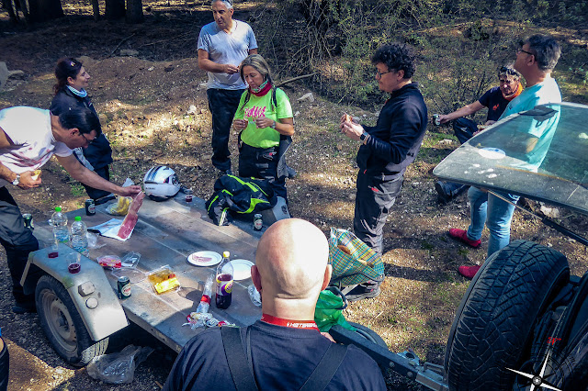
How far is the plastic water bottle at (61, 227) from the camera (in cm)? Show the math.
Edges: (57, 206), (62, 243)
Physical size ≈ 34.1 cm
Apparent size = √((62 − 57)² + (243 − 206)²) = 37 px
Focal length ≈ 450 px
Depth = focal length × physical size ÷ apparent size = 450 × 34.1 ÷ 37 = 414.7 cm
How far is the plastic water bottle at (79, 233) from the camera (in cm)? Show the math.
Edges: (78, 215), (82, 254)
Physical size ≈ 35.2 cm
Apparent size = √((82 − 78)² + (254 − 215)²) = 39 px
Depth = focal length × physical size ÷ apparent size = 450 × 35.2 ÷ 39 = 406.2 cm
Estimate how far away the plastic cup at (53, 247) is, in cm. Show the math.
Edges: (52, 239), (53, 258)
Physical size ≈ 15.5 cm
Apparent size = √((53 − 52)² + (258 − 239)²) = 19 px
Depth = focal length × physical size ÷ apparent size = 450 × 15.5 ÷ 19 = 367.1 cm
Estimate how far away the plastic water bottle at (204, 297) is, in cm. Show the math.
Edges: (211, 275), (201, 313)
Physical size ≈ 29.3 cm
Apparent size = √((211 − 201)² + (313 − 275)²) = 39 px
Depth = focal length × physical size ÷ apparent size = 450 × 29.3 ÷ 39 = 338.1 cm
